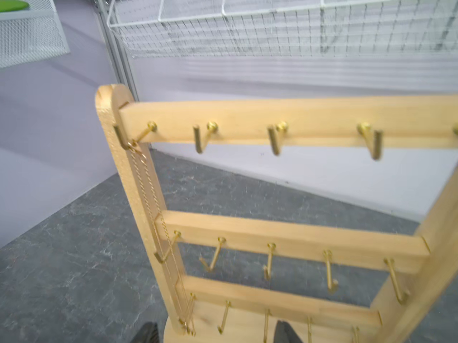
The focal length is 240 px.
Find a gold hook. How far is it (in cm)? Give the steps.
Pixel: (373, 137)
Opposite edges: (365, 122), (381, 153)
Size in pixels = √((381 − 365)² + (153 − 122)²) = 35 px
Physical size ≈ 1.6 cm
Depth = focal length × physical size / size in pixels = 240 × 1.6 / 35 = 11.0 cm
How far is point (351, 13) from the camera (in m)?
0.228
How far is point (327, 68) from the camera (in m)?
0.407
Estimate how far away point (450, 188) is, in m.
0.140
